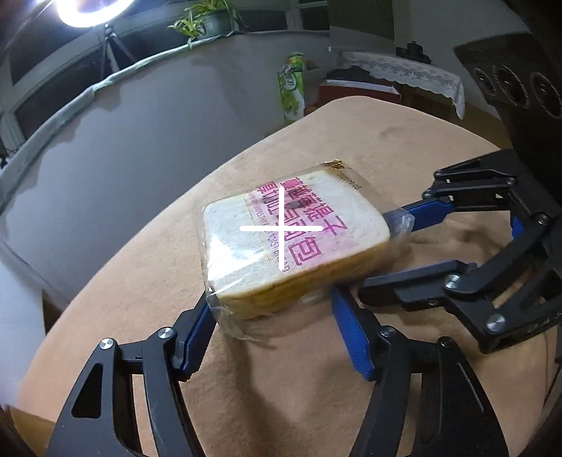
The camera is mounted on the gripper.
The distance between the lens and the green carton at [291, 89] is 0.727 m.
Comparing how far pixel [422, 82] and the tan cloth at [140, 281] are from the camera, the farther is pixel [422, 82].
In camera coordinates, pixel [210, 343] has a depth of 0.111 m.
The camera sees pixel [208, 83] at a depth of 0.538 m.
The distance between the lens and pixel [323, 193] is 0.126 m.
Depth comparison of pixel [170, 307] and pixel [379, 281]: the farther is pixel [170, 307].
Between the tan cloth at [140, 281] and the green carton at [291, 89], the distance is 0.865 m.
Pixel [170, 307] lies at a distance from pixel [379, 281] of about 0.129 m.
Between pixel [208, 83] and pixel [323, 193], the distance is 0.657 m.
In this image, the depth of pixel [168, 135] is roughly 0.528 m.
